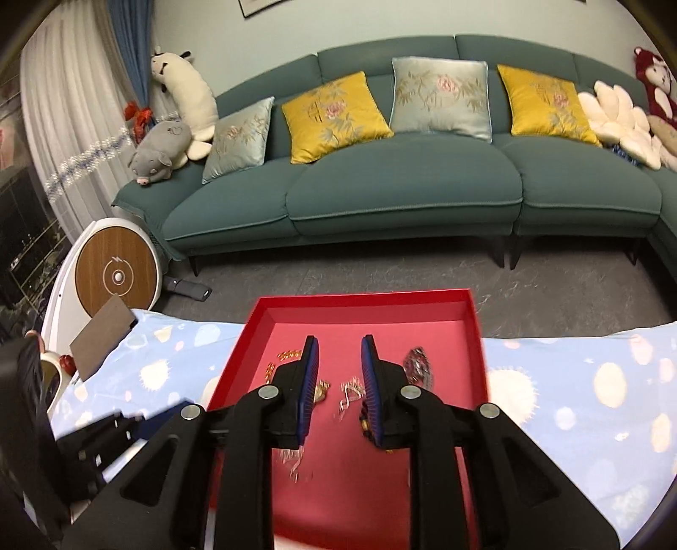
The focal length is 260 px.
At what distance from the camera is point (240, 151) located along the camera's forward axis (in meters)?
1.063

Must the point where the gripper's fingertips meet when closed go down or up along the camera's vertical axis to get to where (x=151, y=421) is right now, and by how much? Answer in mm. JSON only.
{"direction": "down", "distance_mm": 70}

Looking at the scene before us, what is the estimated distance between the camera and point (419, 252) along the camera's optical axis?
98.3cm

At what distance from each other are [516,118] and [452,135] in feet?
1.009

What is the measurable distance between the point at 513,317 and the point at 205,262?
151.2cm

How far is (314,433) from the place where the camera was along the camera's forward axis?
0.213 m

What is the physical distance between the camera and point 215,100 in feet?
4.207

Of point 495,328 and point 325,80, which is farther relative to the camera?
point 325,80

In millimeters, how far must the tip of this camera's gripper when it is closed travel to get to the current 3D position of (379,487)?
147

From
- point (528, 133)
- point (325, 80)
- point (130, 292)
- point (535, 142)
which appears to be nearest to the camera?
point (535, 142)

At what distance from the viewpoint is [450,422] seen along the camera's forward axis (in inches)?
2.50

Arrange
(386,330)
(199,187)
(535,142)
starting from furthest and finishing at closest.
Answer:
1. (199,187)
2. (535,142)
3. (386,330)

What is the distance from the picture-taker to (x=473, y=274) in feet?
2.707

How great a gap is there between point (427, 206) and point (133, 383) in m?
0.755

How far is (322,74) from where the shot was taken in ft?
3.474

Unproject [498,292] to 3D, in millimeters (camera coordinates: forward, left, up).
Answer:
(739, -524, -59)

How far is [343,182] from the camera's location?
0.731 m

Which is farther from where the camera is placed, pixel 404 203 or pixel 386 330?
pixel 404 203

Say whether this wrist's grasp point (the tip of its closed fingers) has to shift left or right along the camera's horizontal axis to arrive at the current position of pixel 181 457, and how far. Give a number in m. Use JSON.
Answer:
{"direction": "left", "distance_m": 0.042}

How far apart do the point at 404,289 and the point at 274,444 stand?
836 millimetres

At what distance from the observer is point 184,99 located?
3.951ft

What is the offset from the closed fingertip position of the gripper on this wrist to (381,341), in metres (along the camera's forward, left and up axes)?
(0.147, -0.045, -0.036)

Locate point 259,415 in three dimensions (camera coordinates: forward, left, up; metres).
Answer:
(0.066, 0.023, -0.041)

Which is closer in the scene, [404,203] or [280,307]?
[280,307]

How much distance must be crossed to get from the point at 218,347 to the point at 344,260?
780 millimetres

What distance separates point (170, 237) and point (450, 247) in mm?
1218

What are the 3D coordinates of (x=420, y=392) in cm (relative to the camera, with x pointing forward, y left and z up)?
(7.7, -2.7, -3.9)
